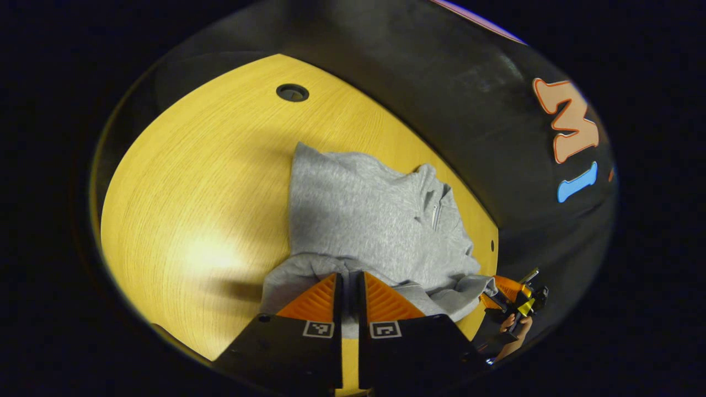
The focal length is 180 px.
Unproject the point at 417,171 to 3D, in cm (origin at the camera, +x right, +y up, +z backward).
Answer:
(10.9, 5.6, -27.9)

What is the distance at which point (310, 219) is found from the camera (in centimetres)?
16.7

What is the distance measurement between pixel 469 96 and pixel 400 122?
0.162 metres

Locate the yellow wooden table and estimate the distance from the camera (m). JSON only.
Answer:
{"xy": [209, 182], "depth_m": 0.130}

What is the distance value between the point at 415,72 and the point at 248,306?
0.434 metres

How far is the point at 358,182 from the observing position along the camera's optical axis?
7.63 inches

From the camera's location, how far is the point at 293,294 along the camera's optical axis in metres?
0.125

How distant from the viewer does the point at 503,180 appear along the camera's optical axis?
1.204 feet

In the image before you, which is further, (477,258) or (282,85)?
(477,258)

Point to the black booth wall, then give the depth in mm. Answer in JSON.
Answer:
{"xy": [441, 99], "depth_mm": 251}

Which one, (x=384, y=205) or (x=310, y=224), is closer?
(x=310, y=224)

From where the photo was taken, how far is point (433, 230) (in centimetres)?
26.0

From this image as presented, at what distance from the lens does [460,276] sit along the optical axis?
278mm

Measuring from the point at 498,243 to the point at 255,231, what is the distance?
92.1 centimetres

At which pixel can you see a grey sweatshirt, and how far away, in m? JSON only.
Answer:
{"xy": [364, 215], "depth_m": 0.189}

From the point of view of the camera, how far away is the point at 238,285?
12.1cm

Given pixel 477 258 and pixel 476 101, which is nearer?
pixel 476 101

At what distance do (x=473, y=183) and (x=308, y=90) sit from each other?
49.2 centimetres

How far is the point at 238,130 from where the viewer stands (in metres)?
0.156

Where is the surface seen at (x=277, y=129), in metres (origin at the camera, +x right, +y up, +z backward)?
(-0.091, 0.097, -0.183)
